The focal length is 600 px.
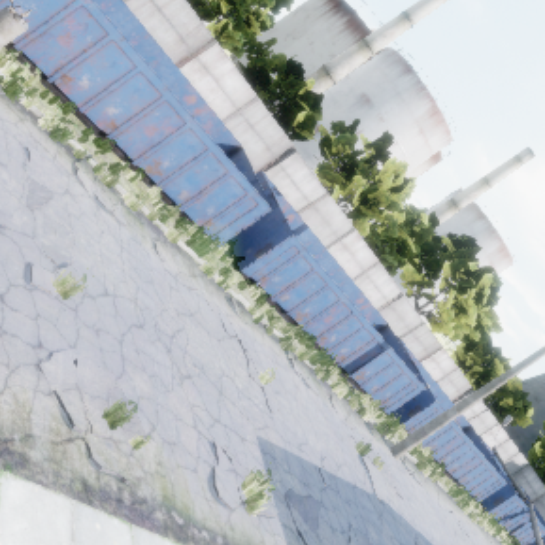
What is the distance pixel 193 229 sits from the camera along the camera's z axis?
17.9 meters

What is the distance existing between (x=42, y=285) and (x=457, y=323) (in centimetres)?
3429

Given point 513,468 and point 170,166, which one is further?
point 513,468

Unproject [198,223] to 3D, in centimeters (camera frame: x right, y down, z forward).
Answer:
(-211, -156, 1878)

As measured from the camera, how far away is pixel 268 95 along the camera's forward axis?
27.3 meters

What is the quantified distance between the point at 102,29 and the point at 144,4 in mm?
7157

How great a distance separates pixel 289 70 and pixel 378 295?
1286cm

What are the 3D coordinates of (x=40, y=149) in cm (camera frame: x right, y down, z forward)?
(-461, -255, 1288)

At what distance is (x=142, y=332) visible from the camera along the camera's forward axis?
1184cm

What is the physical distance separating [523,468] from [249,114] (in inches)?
1633

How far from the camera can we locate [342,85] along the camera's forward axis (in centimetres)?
6463

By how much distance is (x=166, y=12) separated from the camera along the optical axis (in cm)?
2123

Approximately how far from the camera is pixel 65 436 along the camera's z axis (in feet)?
27.0

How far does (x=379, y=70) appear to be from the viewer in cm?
6252

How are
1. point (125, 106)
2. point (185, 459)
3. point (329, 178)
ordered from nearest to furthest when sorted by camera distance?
point (185, 459) < point (125, 106) < point (329, 178)

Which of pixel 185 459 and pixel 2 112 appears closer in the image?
pixel 185 459

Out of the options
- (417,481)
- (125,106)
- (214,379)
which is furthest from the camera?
(417,481)

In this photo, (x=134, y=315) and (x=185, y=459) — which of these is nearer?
(x=185, y=459)

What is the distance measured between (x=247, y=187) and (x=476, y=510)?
26.5 m

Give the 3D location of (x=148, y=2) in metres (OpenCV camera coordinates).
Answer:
(-4.18, -9.38, 20.92)

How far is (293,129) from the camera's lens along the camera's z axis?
1132 inches

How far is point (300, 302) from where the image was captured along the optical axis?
21.9 m

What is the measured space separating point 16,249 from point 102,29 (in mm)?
7291
